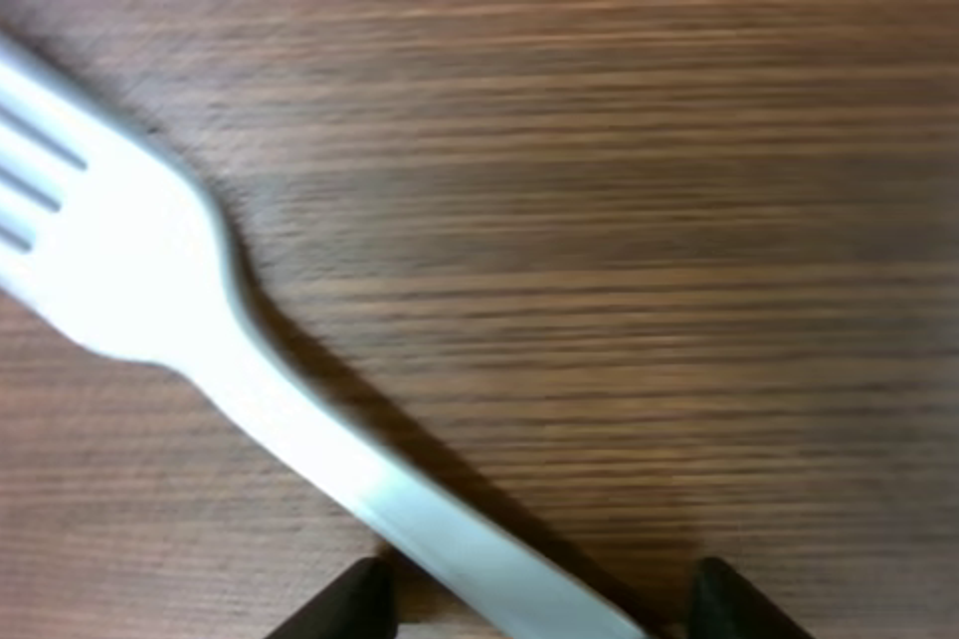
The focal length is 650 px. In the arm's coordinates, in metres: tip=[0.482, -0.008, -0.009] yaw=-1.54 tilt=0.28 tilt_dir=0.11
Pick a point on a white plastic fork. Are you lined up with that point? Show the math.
White plastic fork: pixel (52, 200)
Where the gripper would land: (540, 588)
Gap right in the picture ≈ -0.068 m
Gap up in the picture ≈ 0.056 m
Picture right, in the arm's axes = (cos(yaw), sin(yaw)) = (cos(-1.54), sin(-1.54)) = (0.031, -1.000)
Picture up, in the arm's axes = (-sin(yaw), cos(yaw)) = (1.000, 0.031)
Move = gap right × picture right + gap up × picture up = -0.068 × (0.031, -1.000) + 0.056 × (1.000, 0.031) = (0.054, 0.070) m
Goal = tip + move = (0.482, -0.008) + (0.054, 0.070) = (0.536, 0.062) m
Distance to move = √(0.054² + 0.070²) = 0.088 m
Lined up (within 0.02 m)? 0.088 ≥ 0.02, so no
